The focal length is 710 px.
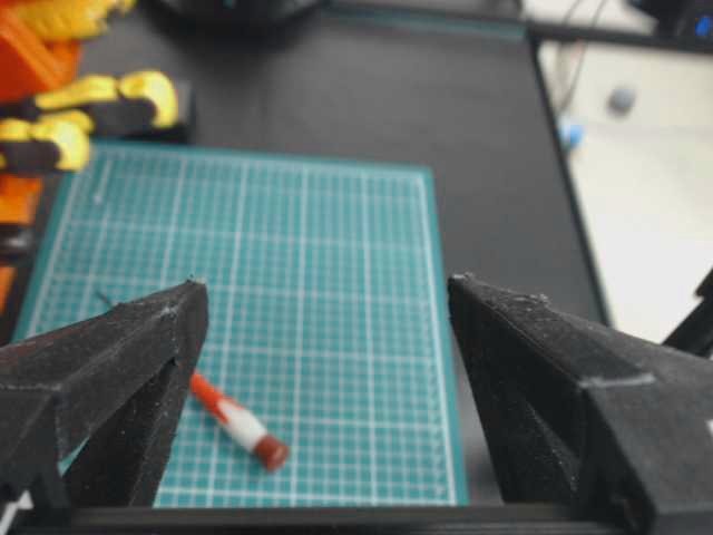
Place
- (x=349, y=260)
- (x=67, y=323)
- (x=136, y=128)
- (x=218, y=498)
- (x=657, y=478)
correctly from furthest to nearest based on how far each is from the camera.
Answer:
(x=349, y=260) > (x=67, y=323) > (x=218, y=498) > (x=136, y=128) > (x=657, y=478)

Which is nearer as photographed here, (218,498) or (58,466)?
(58,466)

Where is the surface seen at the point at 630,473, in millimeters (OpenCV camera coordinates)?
(37, 27, 90)

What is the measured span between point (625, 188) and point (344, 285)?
2058 millimetres

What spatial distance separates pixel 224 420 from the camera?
44.2cm

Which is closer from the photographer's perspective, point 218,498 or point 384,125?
point 218,498

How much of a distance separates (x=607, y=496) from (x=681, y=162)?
2.68 metres

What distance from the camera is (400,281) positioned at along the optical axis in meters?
0.55

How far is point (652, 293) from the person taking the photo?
2074 mm

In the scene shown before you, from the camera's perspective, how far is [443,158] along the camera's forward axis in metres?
0.65

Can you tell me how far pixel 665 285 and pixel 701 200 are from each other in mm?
460

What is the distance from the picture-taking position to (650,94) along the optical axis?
8.895 ft

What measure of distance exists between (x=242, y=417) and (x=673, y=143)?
2503 mm

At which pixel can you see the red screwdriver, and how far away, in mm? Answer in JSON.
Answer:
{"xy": [240, 424], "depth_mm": 439}

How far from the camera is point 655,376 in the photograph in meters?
0.10

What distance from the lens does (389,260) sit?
558 mm

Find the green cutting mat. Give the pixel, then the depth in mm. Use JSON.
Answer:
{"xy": [324, 256], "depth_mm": 552}

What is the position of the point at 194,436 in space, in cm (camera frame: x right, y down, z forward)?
(-9.4, 10.9, 44.6)

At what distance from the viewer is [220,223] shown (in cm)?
55.8
